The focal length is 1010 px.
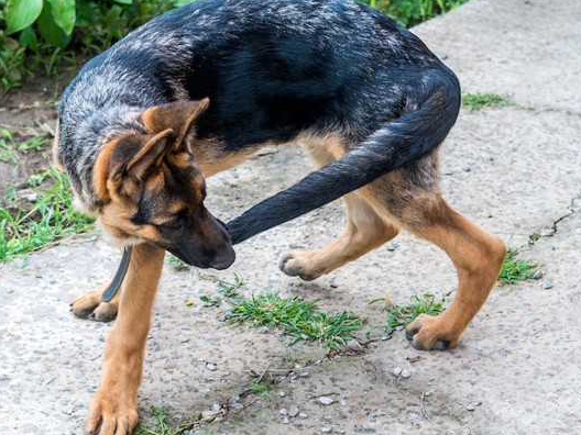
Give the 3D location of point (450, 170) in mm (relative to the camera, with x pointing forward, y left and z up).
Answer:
(5375, -854, 250)

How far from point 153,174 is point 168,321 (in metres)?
1.19

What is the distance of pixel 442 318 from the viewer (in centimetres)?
413

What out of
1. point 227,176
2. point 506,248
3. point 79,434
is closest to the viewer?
point 79,434

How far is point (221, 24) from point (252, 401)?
148 cm

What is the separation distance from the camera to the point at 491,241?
13.2ft

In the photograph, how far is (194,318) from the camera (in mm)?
4392

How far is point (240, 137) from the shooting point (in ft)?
13.2

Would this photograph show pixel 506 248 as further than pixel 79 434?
Yes

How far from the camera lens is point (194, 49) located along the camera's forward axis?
3908mm

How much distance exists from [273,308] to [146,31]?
130cm

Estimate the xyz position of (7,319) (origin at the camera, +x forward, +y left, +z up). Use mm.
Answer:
(4339, 1212, -435)

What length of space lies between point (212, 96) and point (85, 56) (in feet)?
9.40

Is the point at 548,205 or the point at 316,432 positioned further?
the point at 548,205

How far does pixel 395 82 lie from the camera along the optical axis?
12.7 ft

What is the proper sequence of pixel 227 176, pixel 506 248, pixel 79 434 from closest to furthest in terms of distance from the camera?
pixel 79 434 → pixel 506 248 → pixel 227 176

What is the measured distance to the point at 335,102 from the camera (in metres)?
3.91

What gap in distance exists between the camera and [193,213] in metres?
3.45

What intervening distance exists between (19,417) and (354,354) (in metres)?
1.35

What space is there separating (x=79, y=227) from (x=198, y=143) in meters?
1.29

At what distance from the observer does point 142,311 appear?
3.81 m

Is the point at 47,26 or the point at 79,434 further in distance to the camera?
the point at 47,26

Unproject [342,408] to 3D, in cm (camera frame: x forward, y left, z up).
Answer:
(386, -20, -73)
